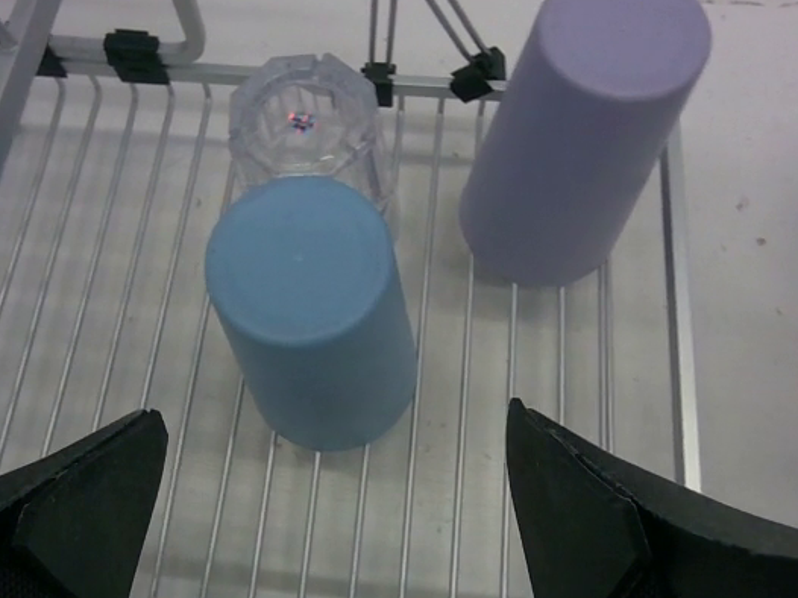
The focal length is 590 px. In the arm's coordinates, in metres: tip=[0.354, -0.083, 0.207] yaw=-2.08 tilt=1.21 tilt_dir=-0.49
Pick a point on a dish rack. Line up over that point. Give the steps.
Dish rack: at (40, 307)
Going straight down, the gripper lands at: (357, 527)
Gap right in the image ≈ -0.200 m
Gap up in the image ≈ 0.132 m
Image right, in the arm's axes = (cos(yaw), sin(yaw)) = (cos(-2.08), sin(-2.08)) = (-0.487, -0.873)
Image up, in the arm's axes = (-sin(yaw), cos(yaw)) = (0.873, -0.487)
Move = gap right × image right + gap up × image up = -0.200 × (-0.487, -0.873) + 0.132 × (0.873, -0.487) = (0.213, 0.110) m
Goal = tip + move = (0.354, -0.083) + (0.213, 0.110) = (0.567, 0.027) m
Distance to move = √(0.213² + 0.110²) = 0.240 m
Lined up already (within 0.02 m)? 0.240 ≥ 0.02, so no
